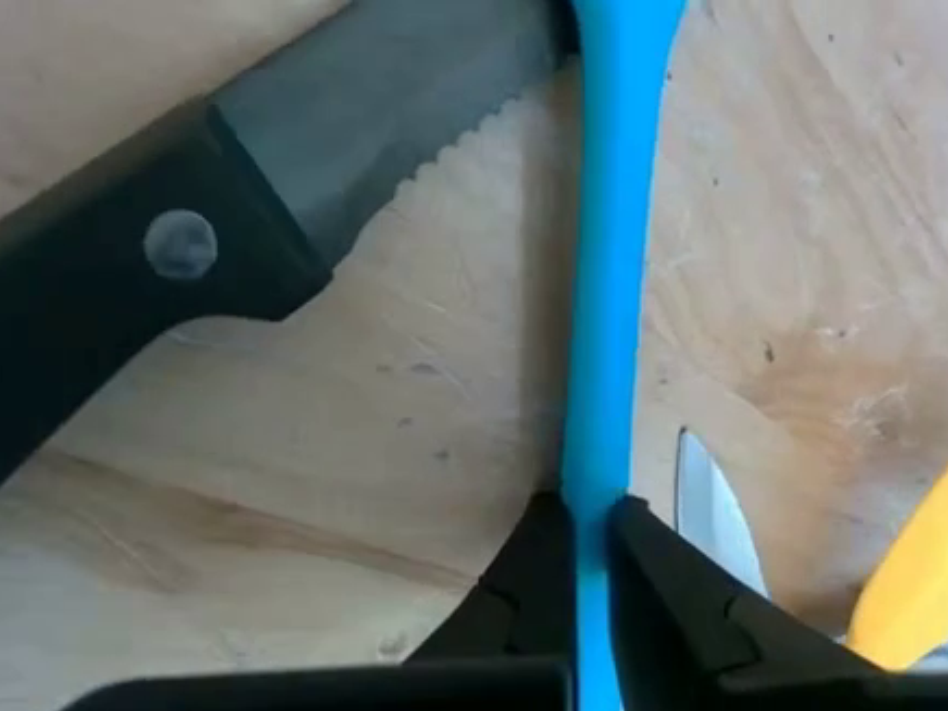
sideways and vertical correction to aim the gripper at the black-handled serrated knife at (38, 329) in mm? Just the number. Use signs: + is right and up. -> (-57, 38)
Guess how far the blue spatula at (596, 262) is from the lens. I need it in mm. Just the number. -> 90
